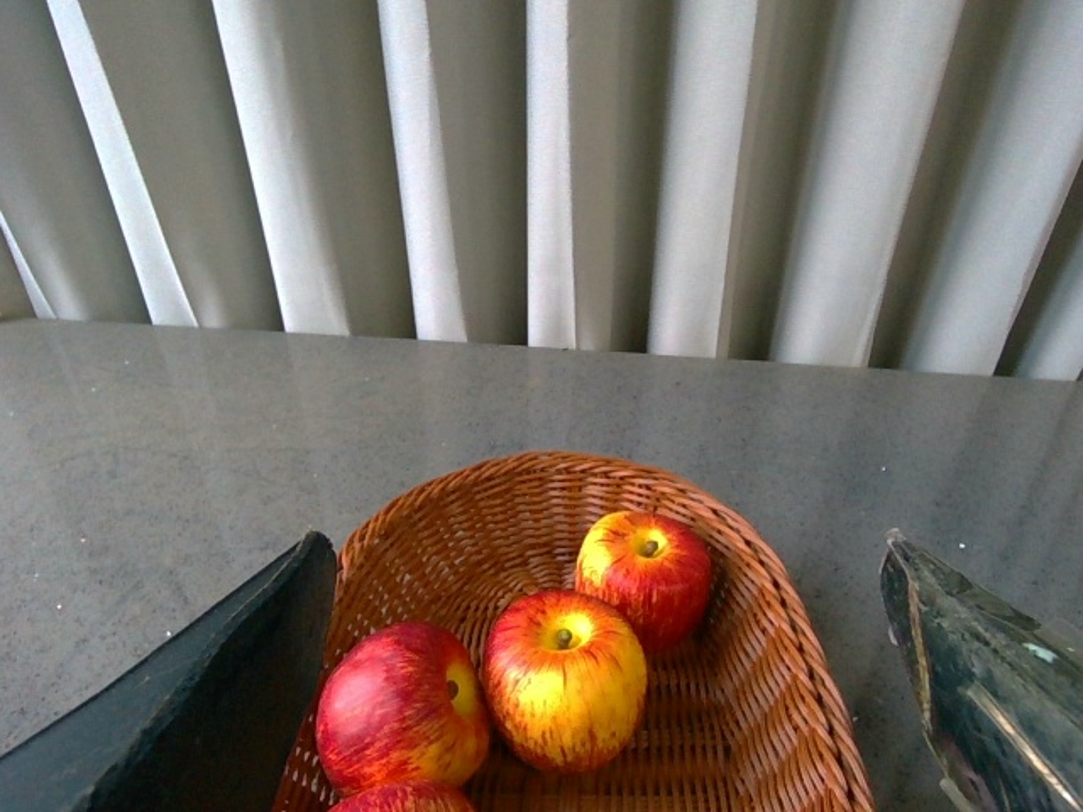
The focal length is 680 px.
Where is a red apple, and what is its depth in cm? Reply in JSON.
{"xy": [645, 562], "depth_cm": 33.7}
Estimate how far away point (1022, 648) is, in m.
0.072
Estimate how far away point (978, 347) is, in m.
0.654
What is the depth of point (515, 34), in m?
0.581
